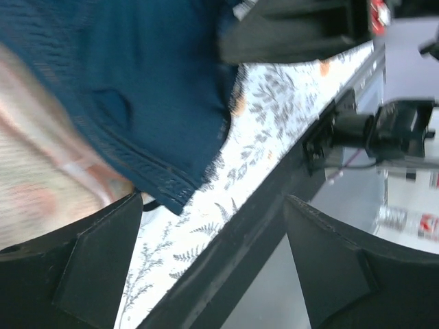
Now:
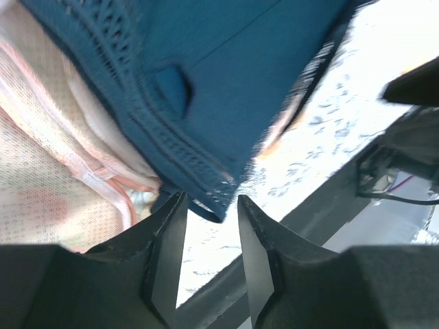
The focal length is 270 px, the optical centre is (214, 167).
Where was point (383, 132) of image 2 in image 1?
[319, 116]
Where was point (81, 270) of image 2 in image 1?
on the gripper
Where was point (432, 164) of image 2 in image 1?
[362, 134]
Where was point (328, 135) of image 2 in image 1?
[269, 120]
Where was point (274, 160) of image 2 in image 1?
[226, 145]
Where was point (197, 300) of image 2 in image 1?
[183, 287]
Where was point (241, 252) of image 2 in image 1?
[215, 234]
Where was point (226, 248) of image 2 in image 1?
[201, 230]
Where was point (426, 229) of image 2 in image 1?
[386, 205]
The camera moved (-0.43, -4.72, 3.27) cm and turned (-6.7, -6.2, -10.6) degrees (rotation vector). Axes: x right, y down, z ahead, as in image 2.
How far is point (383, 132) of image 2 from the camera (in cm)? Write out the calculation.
Same point in image 1: (319, 116)
Lens distortion: small
Corrected for the turn = (319, 116) rotated by (6.7, 6.2, 10.6) degrees = (369, 104)
Shift in y = 104 - 132 = -28 px
Pixels from centre = 104 - 167 = -63 px
Depth = (focal length × move down - pixels from centre × move ahead) / shift = (270 × (-4.72) - (-63) × 3.27) / (-28) = (-1274.4 - (-206.01)) / (-28) = -1068.39 / (-28) = 38.2 cm
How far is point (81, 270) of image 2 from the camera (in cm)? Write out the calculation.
Same point in image 1: it moves with the camera, so can't triangulate
Estimated depth ≈ 3.9 cm
